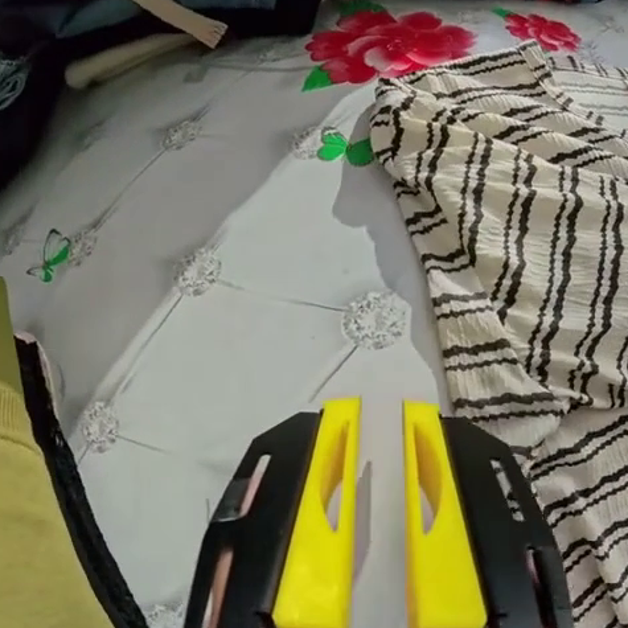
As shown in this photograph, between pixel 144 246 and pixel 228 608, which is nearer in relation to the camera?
pixel 228 608

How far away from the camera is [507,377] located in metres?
0.18

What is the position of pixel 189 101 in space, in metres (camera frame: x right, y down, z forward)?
(-0.120, -0.201, 0.322)

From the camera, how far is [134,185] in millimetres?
296

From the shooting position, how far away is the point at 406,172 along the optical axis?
0.771ft

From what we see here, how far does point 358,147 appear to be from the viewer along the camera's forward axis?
264 millimetres

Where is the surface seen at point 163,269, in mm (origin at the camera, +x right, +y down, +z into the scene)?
(-106, -35, 260)

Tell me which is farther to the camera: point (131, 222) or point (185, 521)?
point (131, 222)

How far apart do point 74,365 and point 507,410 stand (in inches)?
11.60

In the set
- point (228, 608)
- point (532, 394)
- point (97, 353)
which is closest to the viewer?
point (228, 608)

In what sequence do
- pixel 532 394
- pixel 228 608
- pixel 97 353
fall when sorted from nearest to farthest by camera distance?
pixel 228 608
pixel 532 394
pixel 97 353

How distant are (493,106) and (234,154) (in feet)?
0.66

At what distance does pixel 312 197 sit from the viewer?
255mm

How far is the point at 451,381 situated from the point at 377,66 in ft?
0.91

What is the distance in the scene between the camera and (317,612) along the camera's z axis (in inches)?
2.08

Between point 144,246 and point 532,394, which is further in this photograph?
point 144,246

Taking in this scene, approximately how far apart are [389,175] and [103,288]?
0.22m

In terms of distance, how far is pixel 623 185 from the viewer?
202 millimetres

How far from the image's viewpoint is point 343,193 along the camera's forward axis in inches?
9.90

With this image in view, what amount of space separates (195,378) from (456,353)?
0.16m

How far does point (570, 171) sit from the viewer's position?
212 millimetres

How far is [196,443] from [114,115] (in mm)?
344

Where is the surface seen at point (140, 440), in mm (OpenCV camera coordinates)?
(-115, 75, 222)
